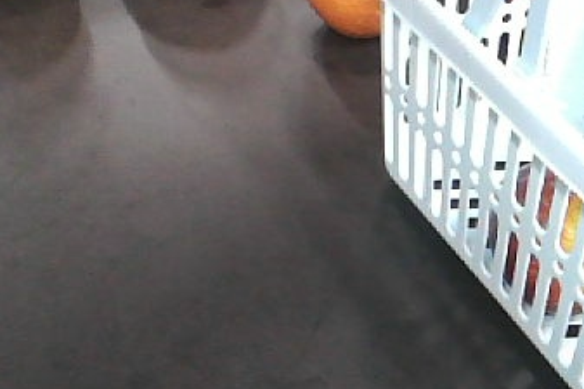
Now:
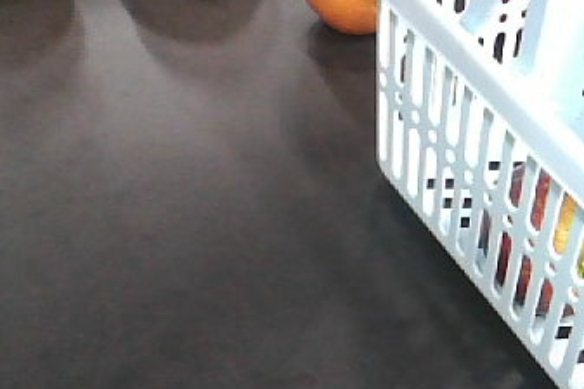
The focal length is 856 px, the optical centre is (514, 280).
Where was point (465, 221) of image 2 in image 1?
[472, 221]
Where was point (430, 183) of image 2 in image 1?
[437, 184]
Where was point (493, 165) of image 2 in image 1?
[498, 165]
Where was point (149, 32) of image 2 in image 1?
[156, 40]
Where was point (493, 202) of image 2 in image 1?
[499, 202]
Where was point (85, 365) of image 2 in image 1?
[98, 372]
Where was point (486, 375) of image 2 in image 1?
[496, 375]
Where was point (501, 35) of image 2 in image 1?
[505, 35]
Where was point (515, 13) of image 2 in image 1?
[518, 12]
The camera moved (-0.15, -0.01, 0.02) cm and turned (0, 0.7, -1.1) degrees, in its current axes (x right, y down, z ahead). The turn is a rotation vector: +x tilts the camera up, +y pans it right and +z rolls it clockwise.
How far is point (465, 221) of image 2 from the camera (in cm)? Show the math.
Match in image 1: (472, 221)
Lens distortion: small
Corrected for the turn = (472, 221) rotated by (0, -0.7, 1.1) degrees = (463, 220)
Disparity in x = 463 − 465 = -2 px, too small to triangulate
Depth ≈ 48.1 cm
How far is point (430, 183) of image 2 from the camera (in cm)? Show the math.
Match in image 1: (437, 184)
Lens distortion: small
Corrected for the turn = (437, 184) rotated by (0, -0.7, 1.1) degrees = (428, 182)
Disparity in x = 428 − 430 = -2 px, too small to triangulate
Depth ≈ 49.3 cm
